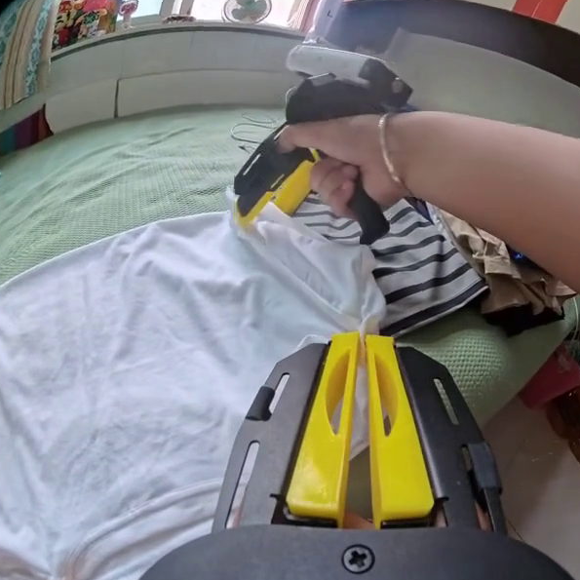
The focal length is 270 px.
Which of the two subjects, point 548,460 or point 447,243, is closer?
point 447,243

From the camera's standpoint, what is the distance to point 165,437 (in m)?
0.22

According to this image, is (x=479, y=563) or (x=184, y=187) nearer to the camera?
(x=479, y=563)

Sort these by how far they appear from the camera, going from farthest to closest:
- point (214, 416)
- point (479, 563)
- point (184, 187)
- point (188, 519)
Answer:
point (184, 187) → point (214, 416) → point (188, 519) → point (479, 563)

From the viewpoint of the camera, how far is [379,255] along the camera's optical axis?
37.9 cm

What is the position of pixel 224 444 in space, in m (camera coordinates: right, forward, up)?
(-0.064, 0.217, -0.130)

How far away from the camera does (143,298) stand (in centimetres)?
33.3

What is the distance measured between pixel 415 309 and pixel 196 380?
0.27m

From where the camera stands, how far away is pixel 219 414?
0.23 meters

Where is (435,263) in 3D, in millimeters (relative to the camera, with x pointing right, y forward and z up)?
(209, 368, 46)

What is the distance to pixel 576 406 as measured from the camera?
2.196 feet

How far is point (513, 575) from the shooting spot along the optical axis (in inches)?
0.80

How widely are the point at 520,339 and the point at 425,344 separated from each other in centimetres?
22.3

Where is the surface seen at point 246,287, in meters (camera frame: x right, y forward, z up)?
(-0.053, 0.340, 0.005)

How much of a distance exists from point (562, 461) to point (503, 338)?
3.744ft

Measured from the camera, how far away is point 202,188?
549mm

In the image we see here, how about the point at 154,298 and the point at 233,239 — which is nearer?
the point at 154,298

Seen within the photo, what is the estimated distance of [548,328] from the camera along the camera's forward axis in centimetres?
40.6

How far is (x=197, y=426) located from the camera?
8.91 inches

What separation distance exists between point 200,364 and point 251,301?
9.3cm

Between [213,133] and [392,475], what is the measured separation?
1.11m

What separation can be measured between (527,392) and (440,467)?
1274mm

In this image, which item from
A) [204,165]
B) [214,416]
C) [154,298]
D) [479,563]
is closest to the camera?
[479,563]
